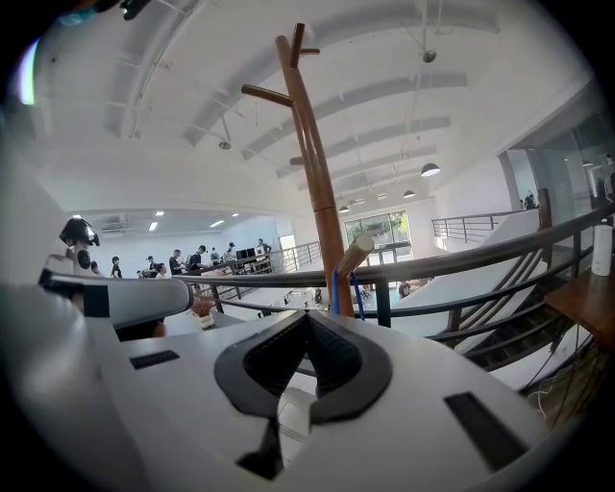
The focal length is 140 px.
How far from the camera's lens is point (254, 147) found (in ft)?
10.52

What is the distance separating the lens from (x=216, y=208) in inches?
128.51

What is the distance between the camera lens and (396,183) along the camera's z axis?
526.8 cm

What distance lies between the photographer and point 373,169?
484.9 cm

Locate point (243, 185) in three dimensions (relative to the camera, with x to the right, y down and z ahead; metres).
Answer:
(-1.873, -1.617, 3.841)

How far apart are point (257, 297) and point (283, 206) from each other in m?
3.25

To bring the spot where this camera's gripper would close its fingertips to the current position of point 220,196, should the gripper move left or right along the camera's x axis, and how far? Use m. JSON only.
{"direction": "left", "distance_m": 2.249}

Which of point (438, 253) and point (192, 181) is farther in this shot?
point (438, 253)

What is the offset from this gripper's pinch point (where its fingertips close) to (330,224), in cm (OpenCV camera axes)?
(3.4, -7.5, 7.0)

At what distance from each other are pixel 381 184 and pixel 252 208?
203.92 inches

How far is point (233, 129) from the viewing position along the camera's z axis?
7.841 feet

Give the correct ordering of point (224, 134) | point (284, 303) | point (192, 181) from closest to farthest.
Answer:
point (224, 134)
point (192, 181)
point (284, 303)

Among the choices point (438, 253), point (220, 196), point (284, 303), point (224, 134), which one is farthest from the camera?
point (438, 253)

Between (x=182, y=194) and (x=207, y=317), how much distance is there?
3.18 meters

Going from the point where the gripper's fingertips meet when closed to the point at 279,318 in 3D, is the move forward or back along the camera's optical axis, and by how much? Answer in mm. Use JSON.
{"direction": "back", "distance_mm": 20}

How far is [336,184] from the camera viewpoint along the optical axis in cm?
584.0

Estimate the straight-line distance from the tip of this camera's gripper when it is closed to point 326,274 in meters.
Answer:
0.09

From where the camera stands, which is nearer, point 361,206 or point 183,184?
point 183,184

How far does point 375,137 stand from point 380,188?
260.3cm

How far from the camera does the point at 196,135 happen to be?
207.5 centimetres

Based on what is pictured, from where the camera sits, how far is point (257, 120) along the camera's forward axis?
89.70 inches

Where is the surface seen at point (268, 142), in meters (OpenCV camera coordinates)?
(-1.001, -2.492, 3.167)

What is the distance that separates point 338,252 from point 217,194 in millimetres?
4051

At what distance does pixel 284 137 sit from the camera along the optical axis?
3138 millimetres

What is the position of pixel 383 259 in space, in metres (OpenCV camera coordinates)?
(3.385, 0.812, 6.066)

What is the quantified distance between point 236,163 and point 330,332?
4.57 meters

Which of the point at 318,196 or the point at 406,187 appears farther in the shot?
the point at 406,187
